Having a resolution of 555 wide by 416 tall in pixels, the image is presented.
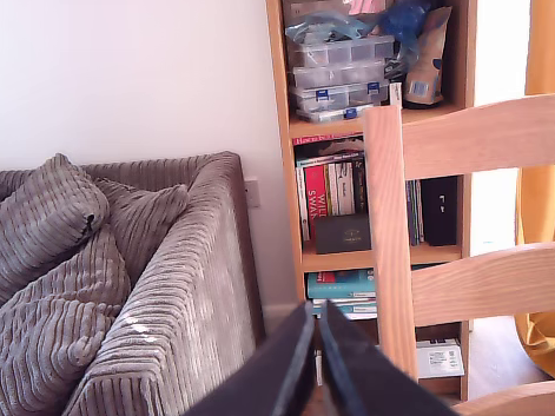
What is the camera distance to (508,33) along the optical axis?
1243 mm

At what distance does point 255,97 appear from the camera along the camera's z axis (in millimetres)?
1374

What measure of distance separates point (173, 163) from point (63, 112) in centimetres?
32.5

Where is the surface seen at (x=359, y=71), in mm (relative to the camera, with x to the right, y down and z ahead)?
(180, -299, 1150)

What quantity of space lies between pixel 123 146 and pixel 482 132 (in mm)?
1213

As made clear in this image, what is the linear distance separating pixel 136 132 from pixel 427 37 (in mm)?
787

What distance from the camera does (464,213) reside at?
1163 millimetres

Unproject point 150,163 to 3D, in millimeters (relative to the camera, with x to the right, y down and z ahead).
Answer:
(-341, -121, 1439)

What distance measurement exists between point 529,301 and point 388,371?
1.319 feet

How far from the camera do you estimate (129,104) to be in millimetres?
1415

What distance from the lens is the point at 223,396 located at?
88mm

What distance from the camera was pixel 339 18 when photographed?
44.40 inches

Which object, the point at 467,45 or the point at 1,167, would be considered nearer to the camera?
the point at 467,45

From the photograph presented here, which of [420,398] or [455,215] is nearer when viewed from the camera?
[420,398]

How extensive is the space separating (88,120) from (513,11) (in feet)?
3.61

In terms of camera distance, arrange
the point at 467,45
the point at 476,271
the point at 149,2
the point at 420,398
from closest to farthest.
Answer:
the point at 420,398, the point at 476,271, the point at 467,45, the point at 149,2

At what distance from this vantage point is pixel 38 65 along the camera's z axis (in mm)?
1396

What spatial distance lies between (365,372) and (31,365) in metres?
0.78

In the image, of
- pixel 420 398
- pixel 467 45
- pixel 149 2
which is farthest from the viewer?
pixel 149 2

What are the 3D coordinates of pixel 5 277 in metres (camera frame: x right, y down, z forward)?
(-0.548, 0.140, 1.104)

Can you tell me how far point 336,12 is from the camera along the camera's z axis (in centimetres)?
113.0

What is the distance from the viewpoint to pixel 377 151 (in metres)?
0.41

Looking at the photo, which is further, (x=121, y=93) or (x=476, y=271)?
(x=121, y=93)
